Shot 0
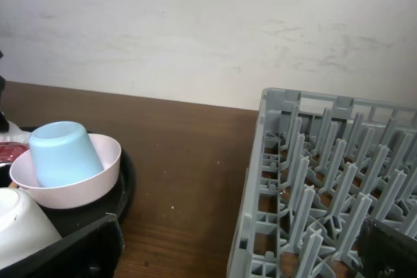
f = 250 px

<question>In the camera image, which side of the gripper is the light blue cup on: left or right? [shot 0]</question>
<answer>left</answer>
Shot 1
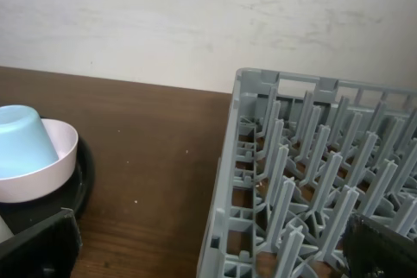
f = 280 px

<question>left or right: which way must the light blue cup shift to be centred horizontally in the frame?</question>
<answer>right</answer>
